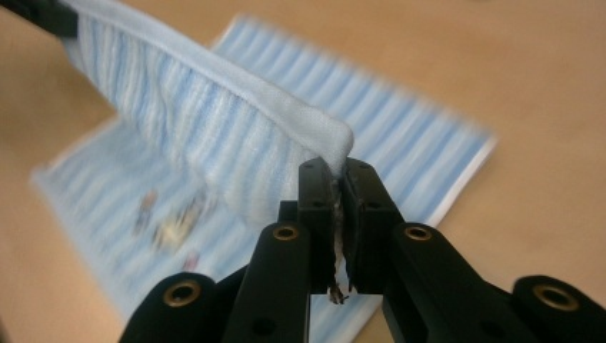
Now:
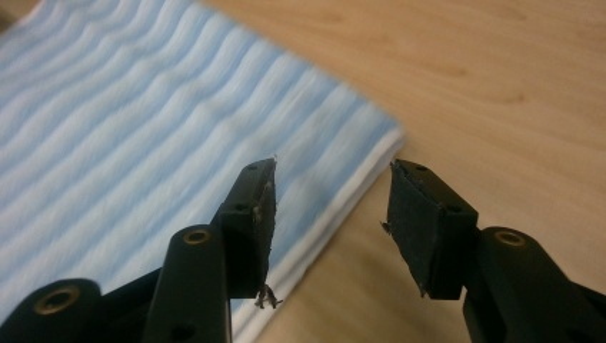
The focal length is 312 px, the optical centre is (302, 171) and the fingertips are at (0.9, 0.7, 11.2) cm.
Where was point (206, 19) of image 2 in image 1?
[333, 65]
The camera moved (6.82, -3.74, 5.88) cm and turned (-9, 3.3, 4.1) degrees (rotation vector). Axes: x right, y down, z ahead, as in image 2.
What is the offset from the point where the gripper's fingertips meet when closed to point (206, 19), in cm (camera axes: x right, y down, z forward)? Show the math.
In image 1: (333, 65)
Lens distortion: small
Without the rotation = (333, 65) rotated by (9, -3.3, -4.1) degrees = (306, 6)
Shift in x = 306 − 206 = 100 px
Pixels from centre = 306 − 302 = 4 px
Depth = (focal length × move right − pixels from centre × move ahead) / shift = (312 × 6.82 − 4 × 5.88) / 100 = (2127.84 − 23.52) / 100 = 2104.32 / 100 = 21.0 cm
Right of the camera = (x − centre x) × depth / focal length = (206 − 302) × 21.0 / 312 = -6.5 cm
Down from the camera = (y − centre y) × depth / focal length = (19 − 171) × 21.0 / 312 = -10.2 cm
Offset = (right, down, depth) − fingertips = (-6.5, -10.2, 21.0) − (0.9, 0.7, 11.2) = (-7.4, -10.9, 9.8) cm
Between the fingers? no
